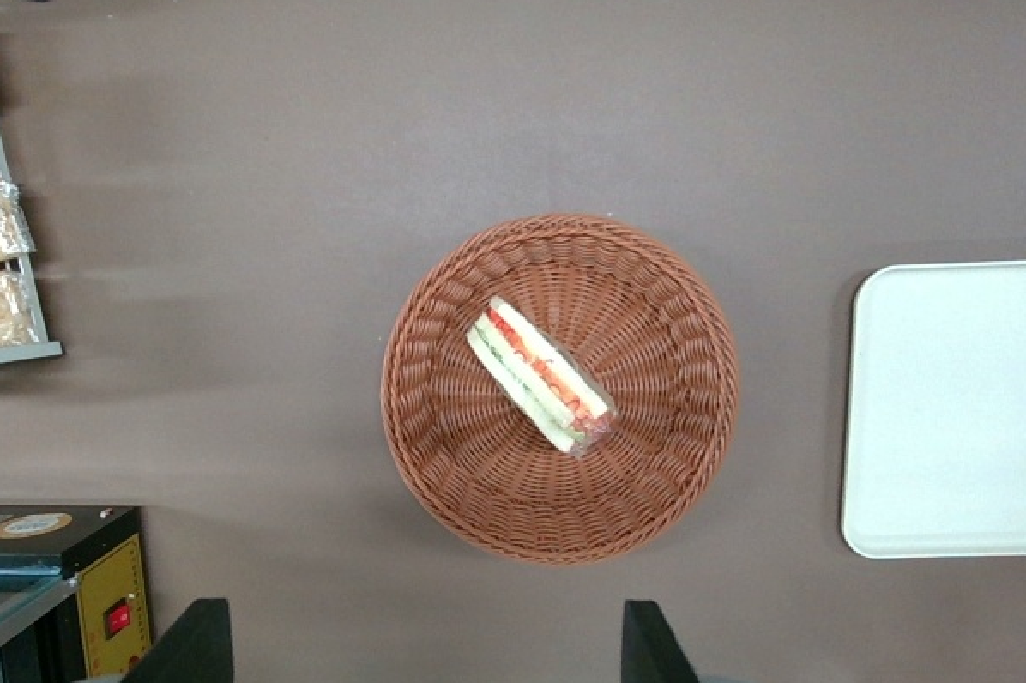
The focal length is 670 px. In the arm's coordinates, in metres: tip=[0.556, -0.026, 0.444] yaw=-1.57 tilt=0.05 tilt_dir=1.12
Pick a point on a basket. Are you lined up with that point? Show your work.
Basket: at (601, 285)
Spot straight below the gripper: (488, 386)
Offset right in the image ≈ 0.097 m
Offset up in the image ≈ 0.087 m
Image right, in the arm's axes = (cos(yaw), sin(yaw)) = (cos(-1.57), sin(-1.57)) = (0.001, -1.000)
Image up, in the arm's axes = (-sin(yaw), cos(yaw)) = (1.000, 0.001)
Move = offset right · image right + offset up · image up = 0.097 · (0.001, -1.000) + 0.087 · (1.000, 0.001) = (0.087, -0.097) m
Target = tip + move = (0.556, -0.026) + (0.087, -0.097) = (0.643, -0.123) m
Length of the move = √(0.087² + (-0.097)²) = 0.130 m
Lined up (within 0.02 m)? 0.130 ≥ 0.02, so no
